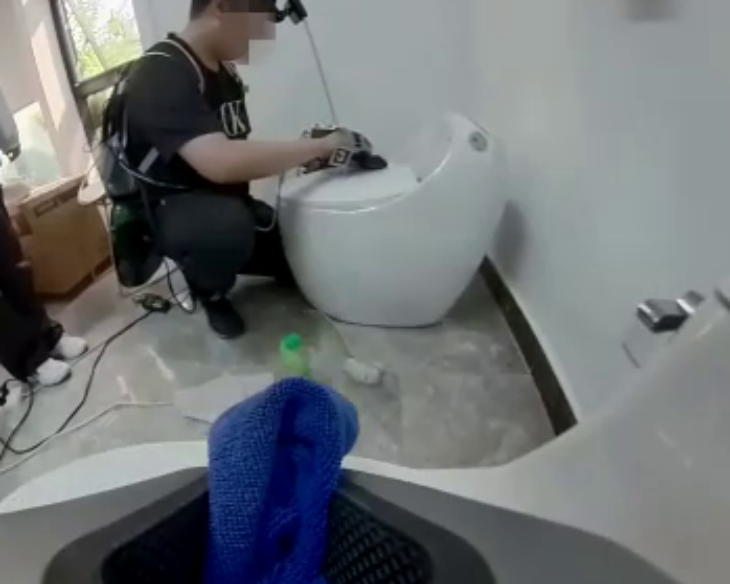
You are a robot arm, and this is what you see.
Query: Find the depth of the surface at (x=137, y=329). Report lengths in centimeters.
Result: Somewhere near 101.1 cm.
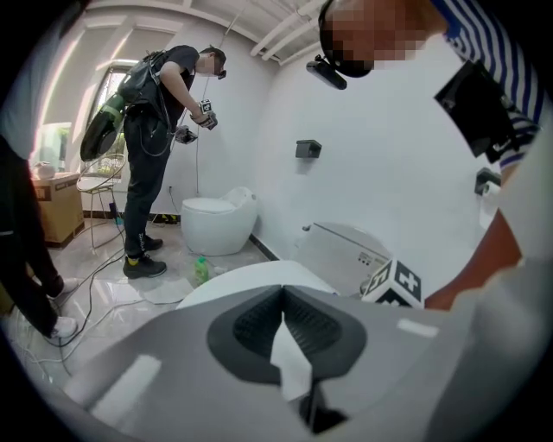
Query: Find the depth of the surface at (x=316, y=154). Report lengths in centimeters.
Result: Somewhere near 91.5 cm.
